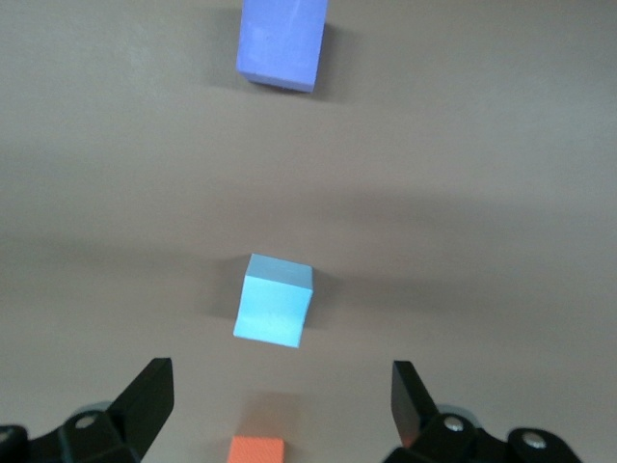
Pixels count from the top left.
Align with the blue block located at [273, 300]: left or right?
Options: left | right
left
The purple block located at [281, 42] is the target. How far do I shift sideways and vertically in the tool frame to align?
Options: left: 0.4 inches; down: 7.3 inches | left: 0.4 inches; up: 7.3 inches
left: 0.4 inches; up: 7.3 inches
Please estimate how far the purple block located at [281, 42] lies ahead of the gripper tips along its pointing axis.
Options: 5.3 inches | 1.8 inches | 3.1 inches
5.3 inches
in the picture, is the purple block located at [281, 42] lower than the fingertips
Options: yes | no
no
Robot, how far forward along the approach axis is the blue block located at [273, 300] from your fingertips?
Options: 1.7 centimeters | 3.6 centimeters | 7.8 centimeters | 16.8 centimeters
16.8 centimeters
